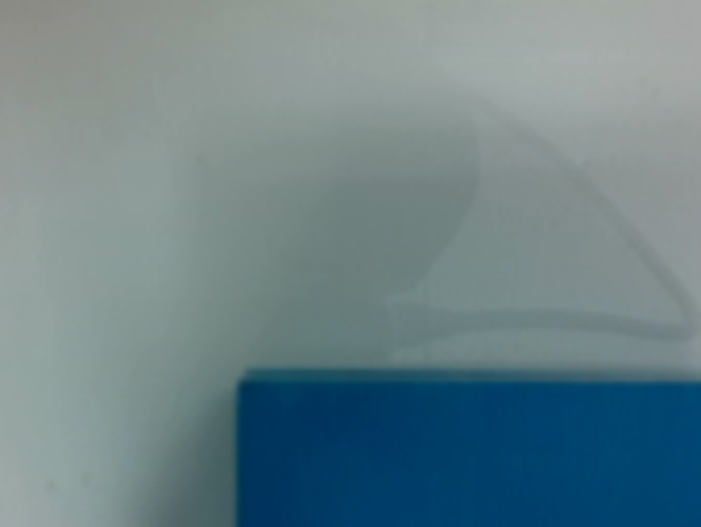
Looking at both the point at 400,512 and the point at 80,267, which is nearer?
the point at 400,512

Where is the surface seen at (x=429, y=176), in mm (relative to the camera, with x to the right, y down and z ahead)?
(10, -11, 163)

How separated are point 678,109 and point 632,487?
0.056m

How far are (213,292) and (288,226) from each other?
13mm

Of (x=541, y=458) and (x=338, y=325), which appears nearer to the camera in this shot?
(x=541, y=458)

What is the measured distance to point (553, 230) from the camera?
16.6cm

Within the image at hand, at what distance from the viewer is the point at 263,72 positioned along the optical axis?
16.0 cm

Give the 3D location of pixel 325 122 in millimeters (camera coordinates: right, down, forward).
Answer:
(-3, -18, 161)

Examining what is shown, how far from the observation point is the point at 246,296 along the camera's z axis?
15.9 cm

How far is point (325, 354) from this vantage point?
0.160m

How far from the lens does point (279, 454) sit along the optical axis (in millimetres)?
135

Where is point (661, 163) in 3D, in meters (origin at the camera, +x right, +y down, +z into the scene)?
(0.040, -0.013, 0.169)

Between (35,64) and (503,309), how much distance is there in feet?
0.217

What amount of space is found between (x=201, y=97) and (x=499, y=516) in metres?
0.063

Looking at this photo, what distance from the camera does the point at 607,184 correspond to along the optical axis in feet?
0.549

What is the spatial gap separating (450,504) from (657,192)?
56 mm

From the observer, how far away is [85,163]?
0.156 metres

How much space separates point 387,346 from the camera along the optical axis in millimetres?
162

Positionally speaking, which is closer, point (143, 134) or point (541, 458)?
point (541, 458)

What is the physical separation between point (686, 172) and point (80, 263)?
3.08 inches

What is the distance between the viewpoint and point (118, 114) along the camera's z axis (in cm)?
15.6
